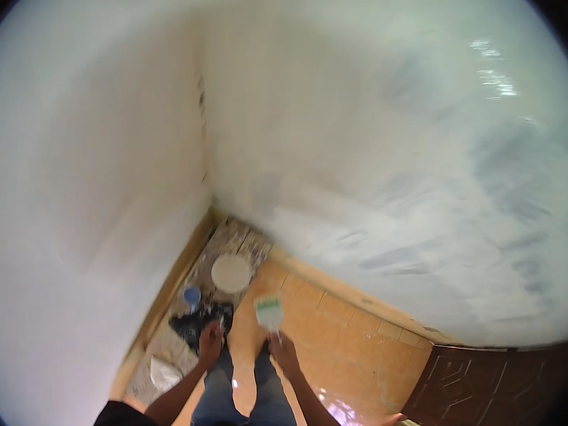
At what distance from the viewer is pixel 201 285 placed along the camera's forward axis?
0.849 metres

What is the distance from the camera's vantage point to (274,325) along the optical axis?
0.512 meters

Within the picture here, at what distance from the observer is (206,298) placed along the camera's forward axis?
0.826 metres

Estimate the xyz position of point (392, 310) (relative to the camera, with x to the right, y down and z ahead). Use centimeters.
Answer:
(70.5, 61.1, 117.4)

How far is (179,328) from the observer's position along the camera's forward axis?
2.399 ft

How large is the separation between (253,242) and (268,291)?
56.3cm

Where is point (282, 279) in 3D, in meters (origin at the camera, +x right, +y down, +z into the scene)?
(-0.010, 0.443, 1.422)

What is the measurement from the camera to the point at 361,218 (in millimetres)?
558

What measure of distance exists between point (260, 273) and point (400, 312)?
0.957 m

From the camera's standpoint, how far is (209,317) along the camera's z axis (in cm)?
78.2

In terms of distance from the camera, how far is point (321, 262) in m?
0.993

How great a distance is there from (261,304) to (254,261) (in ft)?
1.396

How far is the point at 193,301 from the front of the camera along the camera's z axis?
2.605 ft

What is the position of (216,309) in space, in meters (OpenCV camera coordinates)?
(-0.275, 0.395, 0.807)

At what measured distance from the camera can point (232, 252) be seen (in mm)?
931
